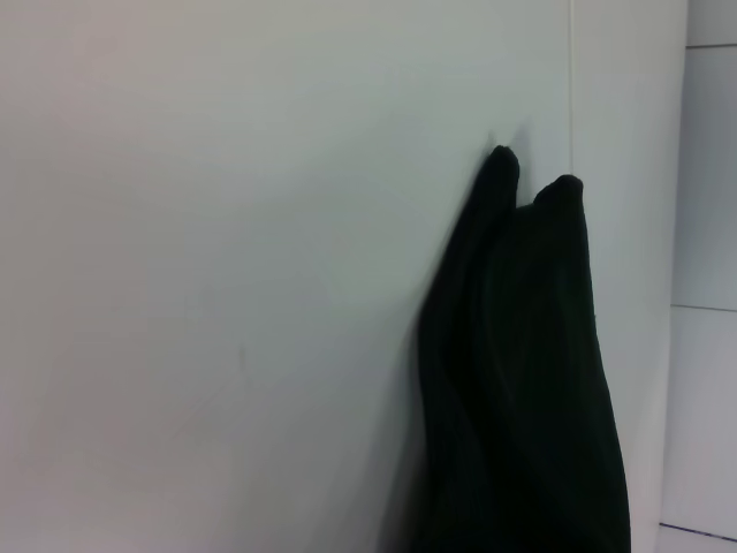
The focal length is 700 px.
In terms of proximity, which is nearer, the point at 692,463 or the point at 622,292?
the point at 622,292

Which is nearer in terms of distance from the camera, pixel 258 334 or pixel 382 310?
pixel 258 334

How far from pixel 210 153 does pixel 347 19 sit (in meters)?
0.054

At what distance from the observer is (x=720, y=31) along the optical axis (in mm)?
799

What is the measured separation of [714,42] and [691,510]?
715 millimetres

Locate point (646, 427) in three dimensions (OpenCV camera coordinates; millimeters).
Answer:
(326, 168, 807)

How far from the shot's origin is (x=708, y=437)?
1046mm

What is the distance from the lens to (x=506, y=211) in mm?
240

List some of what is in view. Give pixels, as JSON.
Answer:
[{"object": "shirt", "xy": [529, 380]}]

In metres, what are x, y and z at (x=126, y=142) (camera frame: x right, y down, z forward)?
(-0.032, -0.019, 0.098)

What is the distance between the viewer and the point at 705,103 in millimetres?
845

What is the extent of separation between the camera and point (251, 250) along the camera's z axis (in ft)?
0.411

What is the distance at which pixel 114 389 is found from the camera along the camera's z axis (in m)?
0.100

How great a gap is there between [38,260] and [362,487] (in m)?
0.109

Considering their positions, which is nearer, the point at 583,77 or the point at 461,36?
the point at 461,36

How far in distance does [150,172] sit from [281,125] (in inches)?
1.37

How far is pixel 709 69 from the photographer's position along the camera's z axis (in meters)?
0.826

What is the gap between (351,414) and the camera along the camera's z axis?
0.166m
